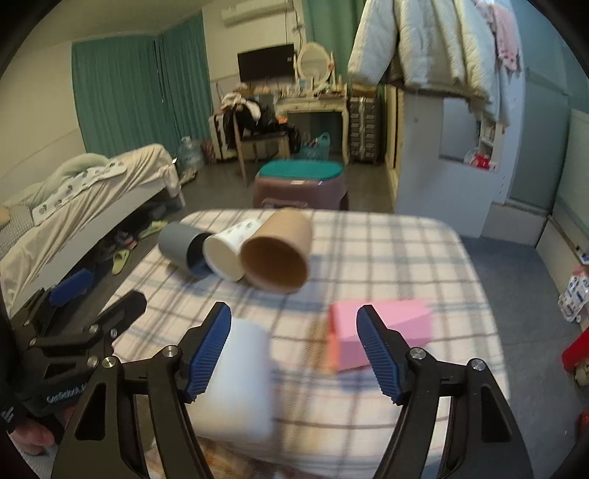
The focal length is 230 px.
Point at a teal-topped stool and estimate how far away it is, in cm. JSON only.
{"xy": [299, 183], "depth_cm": 72.5}
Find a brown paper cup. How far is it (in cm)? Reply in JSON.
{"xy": [275, 255], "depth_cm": 34.1}
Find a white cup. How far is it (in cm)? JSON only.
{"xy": [221, 248], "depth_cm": 29.3}
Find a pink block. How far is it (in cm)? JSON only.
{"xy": [409, 318], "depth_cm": 17.8}
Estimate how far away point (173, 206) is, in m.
1.786
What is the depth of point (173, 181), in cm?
154.3
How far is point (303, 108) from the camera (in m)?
1.968
